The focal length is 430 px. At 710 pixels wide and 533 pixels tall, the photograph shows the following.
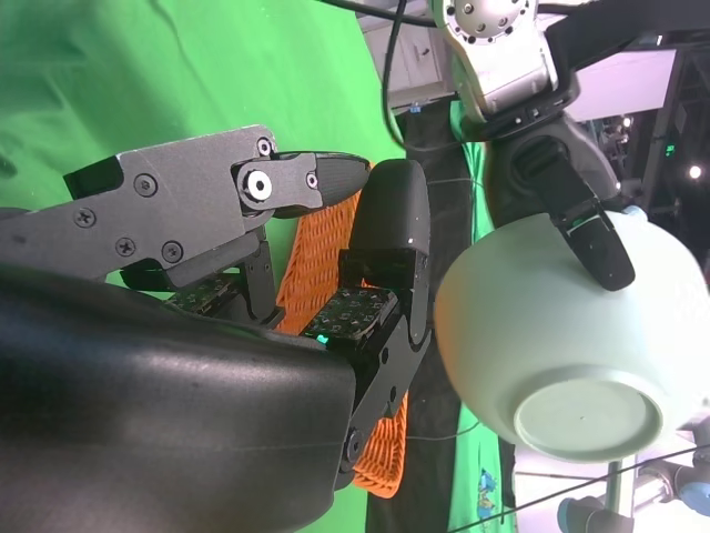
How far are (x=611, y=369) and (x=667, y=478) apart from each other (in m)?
1.56

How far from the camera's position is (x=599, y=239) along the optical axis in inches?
9.69

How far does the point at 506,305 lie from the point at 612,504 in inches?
51.06

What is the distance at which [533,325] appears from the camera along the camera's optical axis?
0.27 metres

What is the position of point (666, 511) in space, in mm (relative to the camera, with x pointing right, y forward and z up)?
(1064, 1485, -854)

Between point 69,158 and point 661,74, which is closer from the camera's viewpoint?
point 69,158

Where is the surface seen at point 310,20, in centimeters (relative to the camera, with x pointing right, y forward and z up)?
(-6.2, 53.0, 30.3)

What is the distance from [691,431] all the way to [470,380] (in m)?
1.61

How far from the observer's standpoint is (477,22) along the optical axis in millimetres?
234

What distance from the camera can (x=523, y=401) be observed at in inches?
10.80

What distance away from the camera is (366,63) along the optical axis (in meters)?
0.72

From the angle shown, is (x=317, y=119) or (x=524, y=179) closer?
(x=524, y=179)

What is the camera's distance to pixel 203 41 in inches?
13.44

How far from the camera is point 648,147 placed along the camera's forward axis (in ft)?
16.44

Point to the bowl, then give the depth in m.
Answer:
[566, 354], 0.256 m

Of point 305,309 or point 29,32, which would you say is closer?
point 29,32

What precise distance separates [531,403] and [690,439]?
64.02 inches

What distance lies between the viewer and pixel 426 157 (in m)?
1.24
